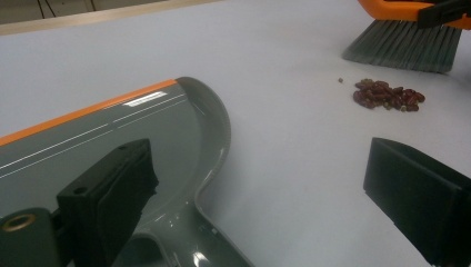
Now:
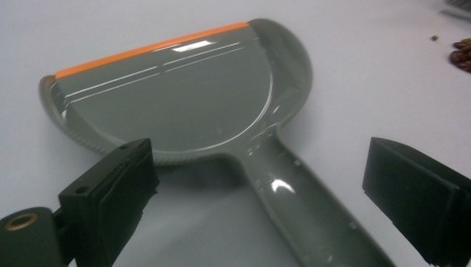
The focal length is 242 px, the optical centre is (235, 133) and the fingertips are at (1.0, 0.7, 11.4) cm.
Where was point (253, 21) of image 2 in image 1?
[180, 79]
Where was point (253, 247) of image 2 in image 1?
out of view
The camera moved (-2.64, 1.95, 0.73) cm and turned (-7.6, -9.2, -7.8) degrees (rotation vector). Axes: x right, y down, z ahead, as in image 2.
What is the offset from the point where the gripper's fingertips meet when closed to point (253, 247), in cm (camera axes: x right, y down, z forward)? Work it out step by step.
Same point in image 1: out of view, so can't triangulate
Estimated depth ≈ 12.5 cm
Right of the camera = (x − centre x) × depth / focal length = (253 − 235) × 12.5 / 242 = 0.9 cm
Down from the camera = (y − centre y) × depth / focal length = (247 − 133) × 12.5 / 242 = 5.9 cm
Offset = (right, down, depth) − fingertips = (0.9, 5.9, 12.5) − (1.0, 0.7, 11.4) = (-0.1, 5.2, 1.1) cm
Would the fingertips close on that exact spot? no
